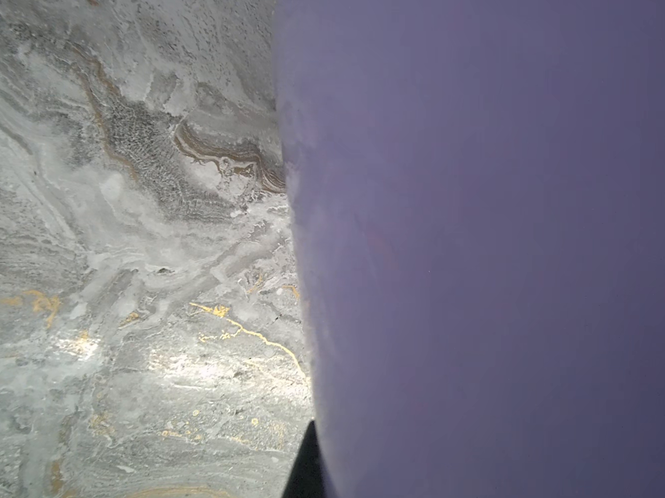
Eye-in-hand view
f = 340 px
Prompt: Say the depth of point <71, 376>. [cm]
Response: 20.9

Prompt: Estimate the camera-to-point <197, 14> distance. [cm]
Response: 19.4

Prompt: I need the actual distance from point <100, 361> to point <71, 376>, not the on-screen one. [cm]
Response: 1.6

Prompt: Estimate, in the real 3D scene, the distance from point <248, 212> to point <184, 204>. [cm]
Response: 3.8

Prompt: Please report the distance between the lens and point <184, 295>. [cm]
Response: 22.3

